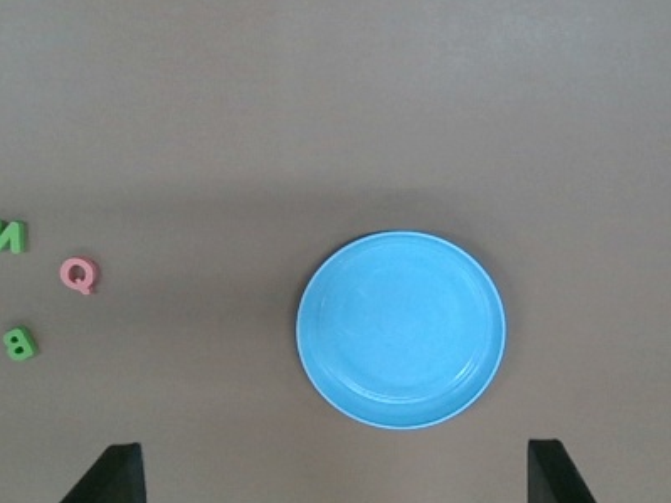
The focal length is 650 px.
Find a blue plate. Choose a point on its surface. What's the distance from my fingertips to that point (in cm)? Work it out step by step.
Where the fingertips would meet: at (335, 453), depth ≈ 16.4 cm
Blue plate: at (402, 318), depth ≈ 63.5 cm
Forward = object depth - fingertip depth = 63.5 - 16.4 = 47.1 cm
Right of the fingertips ≈ 3.4 cm
Down from the fingertips ≈ 4.0 cm
Distance = sqrt(forward^2 + right^2 + down^2) = sqrt(47.1^2 + 3.4^2 + 4.0^2) = 47.4 cm
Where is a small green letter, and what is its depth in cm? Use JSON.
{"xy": [7, 234], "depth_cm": 62.6}
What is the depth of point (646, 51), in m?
0.591
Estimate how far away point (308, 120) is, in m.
0.608
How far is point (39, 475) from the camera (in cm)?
68.0
